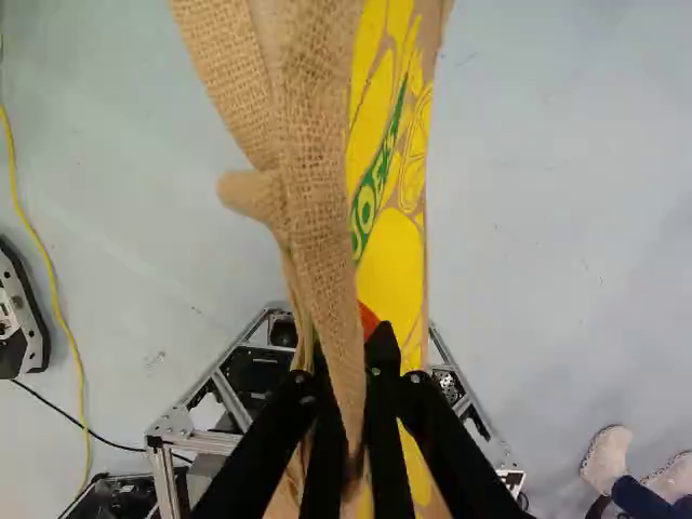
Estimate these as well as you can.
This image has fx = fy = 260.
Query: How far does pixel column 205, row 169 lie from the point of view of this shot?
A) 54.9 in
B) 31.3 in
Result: B
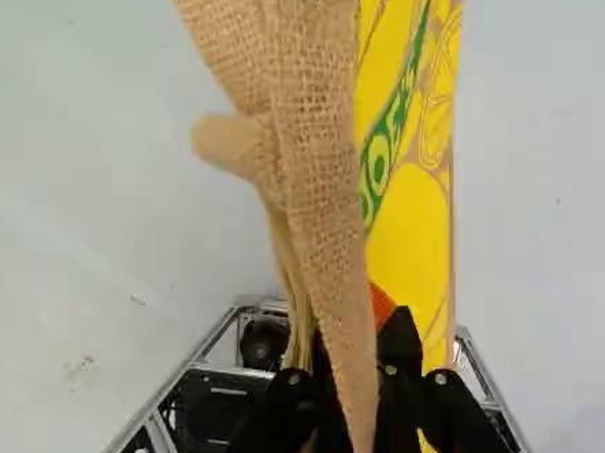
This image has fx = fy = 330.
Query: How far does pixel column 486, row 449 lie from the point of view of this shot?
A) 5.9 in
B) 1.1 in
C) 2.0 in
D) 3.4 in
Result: D
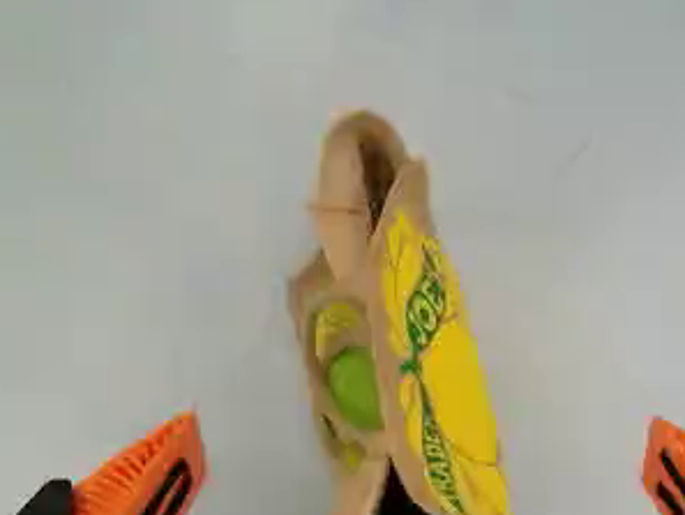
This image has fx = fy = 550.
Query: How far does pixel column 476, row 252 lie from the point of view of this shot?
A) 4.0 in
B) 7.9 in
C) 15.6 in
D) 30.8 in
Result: D
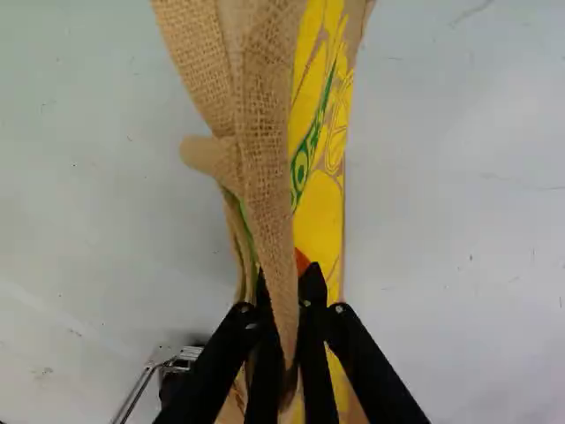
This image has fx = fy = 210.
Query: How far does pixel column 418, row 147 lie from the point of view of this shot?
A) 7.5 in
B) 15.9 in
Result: B
